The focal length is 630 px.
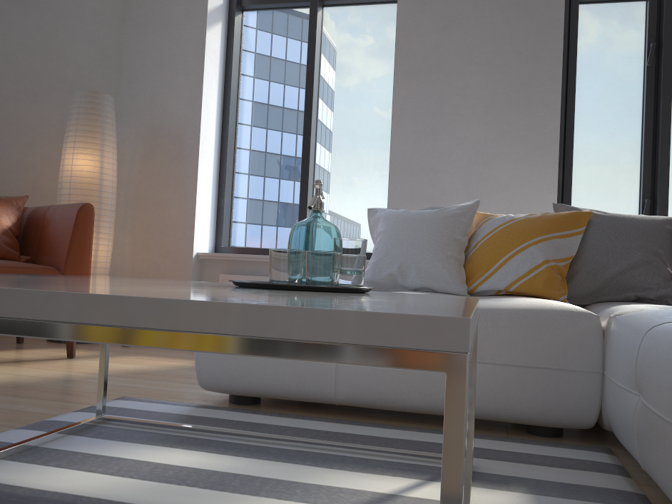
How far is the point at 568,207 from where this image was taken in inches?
110

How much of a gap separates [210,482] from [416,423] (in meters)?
0.93

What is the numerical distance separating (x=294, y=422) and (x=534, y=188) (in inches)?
93.7

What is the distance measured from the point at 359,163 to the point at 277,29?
3.90ft

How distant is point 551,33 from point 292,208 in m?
2.04

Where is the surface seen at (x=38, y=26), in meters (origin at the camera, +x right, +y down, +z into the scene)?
(-1.97, -1.49, 4.18)

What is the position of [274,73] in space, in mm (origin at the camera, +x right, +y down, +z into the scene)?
(-456, -1318, 4671)

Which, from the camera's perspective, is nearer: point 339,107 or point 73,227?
point 73,227

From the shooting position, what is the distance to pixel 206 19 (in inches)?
170

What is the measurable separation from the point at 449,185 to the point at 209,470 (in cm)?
276

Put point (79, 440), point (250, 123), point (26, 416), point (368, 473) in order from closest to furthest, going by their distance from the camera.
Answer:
point (368, 473), point (79, 440), point (26, 416), point (250, 123)

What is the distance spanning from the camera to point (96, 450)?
158cm

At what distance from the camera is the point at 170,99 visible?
14.2 feet

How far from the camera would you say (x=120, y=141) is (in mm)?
4413

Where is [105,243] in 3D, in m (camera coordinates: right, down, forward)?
(-1.43, -0.05, 3.91)

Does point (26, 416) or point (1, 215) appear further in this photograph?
point (1, 215)

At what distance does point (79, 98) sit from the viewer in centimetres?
389

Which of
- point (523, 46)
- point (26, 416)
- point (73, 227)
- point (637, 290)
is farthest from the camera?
point (523, 46)

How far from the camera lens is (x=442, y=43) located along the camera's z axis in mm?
3930

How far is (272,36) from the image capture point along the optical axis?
4.69 meters

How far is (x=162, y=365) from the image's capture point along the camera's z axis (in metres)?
3.10

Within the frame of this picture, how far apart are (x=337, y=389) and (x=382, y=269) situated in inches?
30.1

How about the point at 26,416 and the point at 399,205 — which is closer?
the point at 26,416
